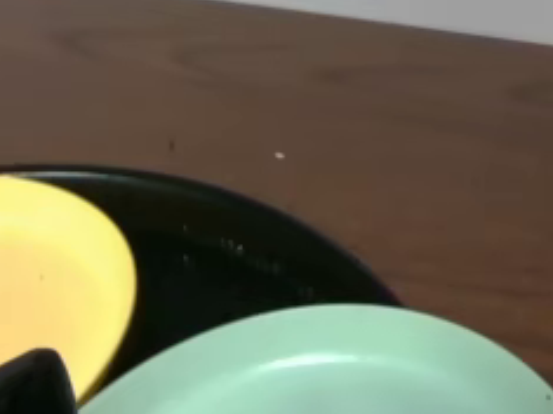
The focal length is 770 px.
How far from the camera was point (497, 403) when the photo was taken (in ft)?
0.840

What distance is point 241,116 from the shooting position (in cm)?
48.2

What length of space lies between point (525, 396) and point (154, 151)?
268mm

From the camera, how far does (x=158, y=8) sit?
621 millimetres

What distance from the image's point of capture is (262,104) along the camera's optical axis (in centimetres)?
49.3

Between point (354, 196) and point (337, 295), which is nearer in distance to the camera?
point (337, 295)

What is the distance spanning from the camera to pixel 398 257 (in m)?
0.371

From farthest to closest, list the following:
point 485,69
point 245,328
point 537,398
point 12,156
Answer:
point 485,69, point 12,156, point 245,328, point 537,398

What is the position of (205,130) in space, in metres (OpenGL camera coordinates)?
(-0.039, 0.046, -0.470)

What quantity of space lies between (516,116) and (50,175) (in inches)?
10.92

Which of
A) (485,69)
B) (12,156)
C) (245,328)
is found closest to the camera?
(245,328)

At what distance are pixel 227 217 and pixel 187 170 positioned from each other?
0.222 ft

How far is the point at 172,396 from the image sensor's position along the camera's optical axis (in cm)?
28.4

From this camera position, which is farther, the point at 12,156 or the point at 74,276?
the point at 12,156

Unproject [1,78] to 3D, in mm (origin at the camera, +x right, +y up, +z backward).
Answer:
(-170, 83, -524)

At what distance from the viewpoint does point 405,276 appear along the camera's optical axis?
36.0cm

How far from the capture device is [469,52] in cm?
55.6

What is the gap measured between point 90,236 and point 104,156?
0.329 feet

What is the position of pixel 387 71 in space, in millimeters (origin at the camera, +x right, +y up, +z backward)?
(78, 95, -530)

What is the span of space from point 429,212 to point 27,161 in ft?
0.718

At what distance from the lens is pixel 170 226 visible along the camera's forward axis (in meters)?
0.384

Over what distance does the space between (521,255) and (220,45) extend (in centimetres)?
29.1

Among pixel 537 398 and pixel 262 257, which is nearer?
pixel 537 398
